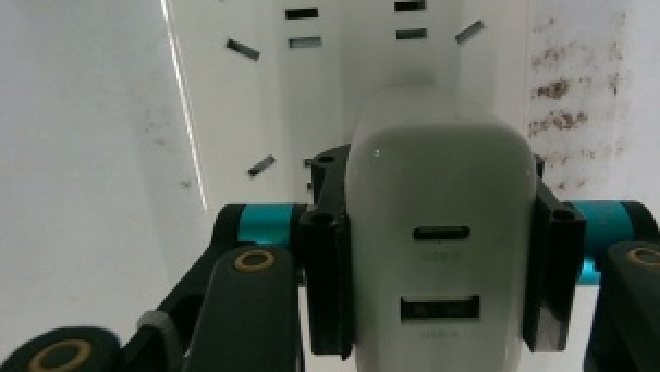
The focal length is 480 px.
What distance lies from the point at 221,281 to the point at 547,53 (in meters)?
0.12

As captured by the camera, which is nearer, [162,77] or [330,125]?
[330,125]

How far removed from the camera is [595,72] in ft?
0.48

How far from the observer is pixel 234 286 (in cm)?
7.0

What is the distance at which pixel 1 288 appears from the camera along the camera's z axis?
0.525ft

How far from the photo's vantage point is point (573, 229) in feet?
0.25

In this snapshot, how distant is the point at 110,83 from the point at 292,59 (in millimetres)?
60

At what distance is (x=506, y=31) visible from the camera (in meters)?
0.11

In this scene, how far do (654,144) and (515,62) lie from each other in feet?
0.26

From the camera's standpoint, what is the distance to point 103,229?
0.15 m

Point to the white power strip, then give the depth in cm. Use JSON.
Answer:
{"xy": [351, 46], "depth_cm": 11.2}

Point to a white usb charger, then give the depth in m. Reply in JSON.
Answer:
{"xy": [436, 262], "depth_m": 0.081}

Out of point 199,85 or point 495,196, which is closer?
point 495,196

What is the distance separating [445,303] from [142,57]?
107 mm

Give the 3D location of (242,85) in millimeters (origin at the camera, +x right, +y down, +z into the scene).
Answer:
(-20, -24, 114)

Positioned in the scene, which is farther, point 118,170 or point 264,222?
point 118,170

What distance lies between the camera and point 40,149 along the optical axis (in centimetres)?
14.5

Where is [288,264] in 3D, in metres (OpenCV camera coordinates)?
(-0.006, 0.012, 0.074)

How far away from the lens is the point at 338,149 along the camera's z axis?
0.389ft
